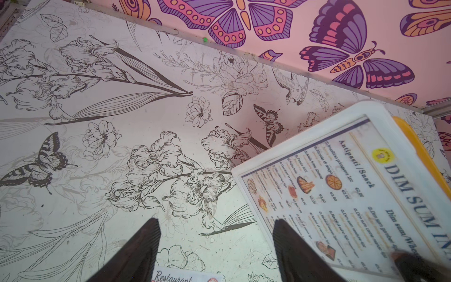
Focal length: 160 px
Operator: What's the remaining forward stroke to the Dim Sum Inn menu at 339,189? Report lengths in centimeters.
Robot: 6.4 cm from the fingertips.
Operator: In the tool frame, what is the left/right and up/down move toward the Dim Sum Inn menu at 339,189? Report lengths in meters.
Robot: Move the gripper 0.129 m right and 0.033 m down.
